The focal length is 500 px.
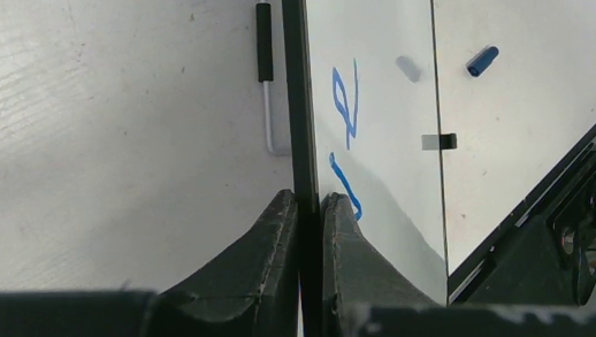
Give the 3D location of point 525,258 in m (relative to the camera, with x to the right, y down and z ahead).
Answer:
(0.238, 0.094, 0.508)

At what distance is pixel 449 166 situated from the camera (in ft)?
1.453

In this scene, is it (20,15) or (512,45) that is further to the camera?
(512,45)

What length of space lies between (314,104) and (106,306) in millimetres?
105

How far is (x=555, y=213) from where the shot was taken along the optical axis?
0.535m

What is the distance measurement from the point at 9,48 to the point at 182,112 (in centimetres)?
9.5

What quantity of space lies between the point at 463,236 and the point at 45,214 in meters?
0.343

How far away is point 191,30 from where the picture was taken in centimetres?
31.2

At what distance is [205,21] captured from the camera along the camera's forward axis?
0.316 metres

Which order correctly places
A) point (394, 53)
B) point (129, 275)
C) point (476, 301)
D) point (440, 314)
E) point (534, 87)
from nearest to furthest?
point (440, 314) < point (394, 53) < point (129, 275) < point (476, 301) < point (534, 87)

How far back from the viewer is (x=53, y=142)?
0.273 metres

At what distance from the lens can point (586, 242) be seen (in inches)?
22.54

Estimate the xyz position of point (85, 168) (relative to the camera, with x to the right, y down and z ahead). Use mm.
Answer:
(-116, 0, 282)

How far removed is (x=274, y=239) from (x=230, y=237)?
0.229 meters

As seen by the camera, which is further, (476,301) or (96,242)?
(476,301)

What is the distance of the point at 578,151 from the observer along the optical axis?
569mm

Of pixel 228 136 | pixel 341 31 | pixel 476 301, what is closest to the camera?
pixel 341 31

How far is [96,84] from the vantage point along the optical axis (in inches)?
11.16

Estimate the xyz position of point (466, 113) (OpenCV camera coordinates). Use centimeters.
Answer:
(15.8, -5.2, 45.5)

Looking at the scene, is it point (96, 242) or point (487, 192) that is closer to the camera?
point (96, 242)

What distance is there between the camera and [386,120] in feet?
0.670

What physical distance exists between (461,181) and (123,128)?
0.301 metres

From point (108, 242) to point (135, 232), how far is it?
0.015 metres
